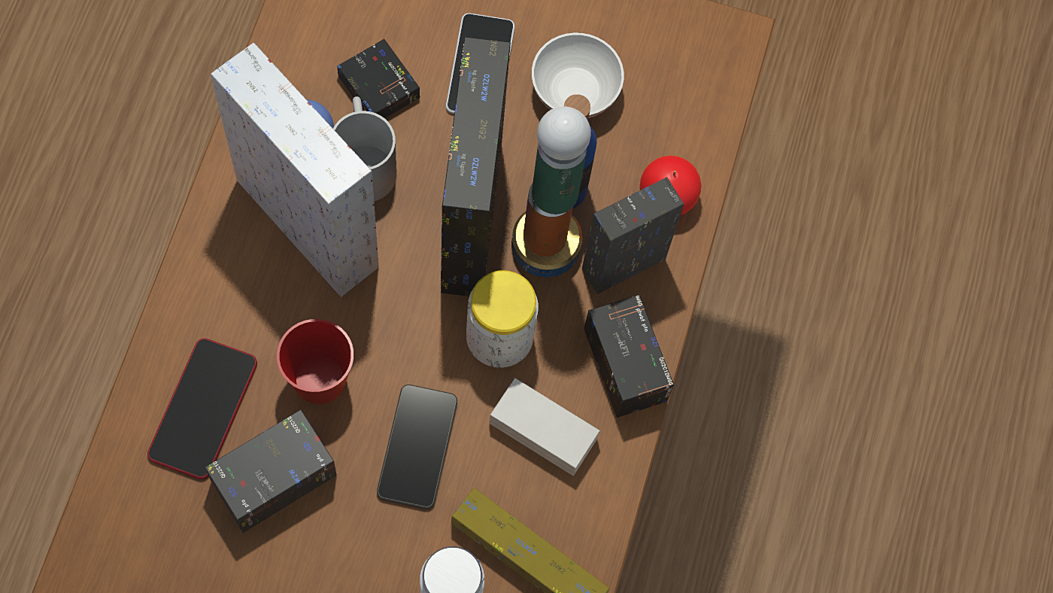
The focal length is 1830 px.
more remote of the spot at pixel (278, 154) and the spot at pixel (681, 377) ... the spot at pixel (681, 377)
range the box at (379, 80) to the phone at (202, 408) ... 1.5 feet
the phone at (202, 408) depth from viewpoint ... 7.0 feet
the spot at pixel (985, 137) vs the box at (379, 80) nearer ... the box at (379, 80)
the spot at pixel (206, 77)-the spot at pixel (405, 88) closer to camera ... the spot at pixel (405, 88)
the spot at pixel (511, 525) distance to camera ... 6.8 feet
